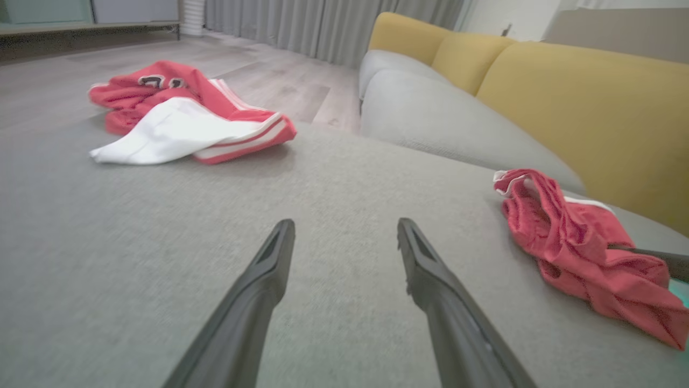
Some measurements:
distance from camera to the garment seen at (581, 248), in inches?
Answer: It's roughly 7.6 inches from the lens.
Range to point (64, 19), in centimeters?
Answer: Somewhere near 132.3 centimeters.
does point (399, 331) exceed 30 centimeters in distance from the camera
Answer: No
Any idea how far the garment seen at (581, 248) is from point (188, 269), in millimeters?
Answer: Best guess: 278 millimeters.
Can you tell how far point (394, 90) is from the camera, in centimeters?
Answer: I'd estimate 96.3 centimeters.
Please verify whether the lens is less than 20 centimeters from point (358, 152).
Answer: No
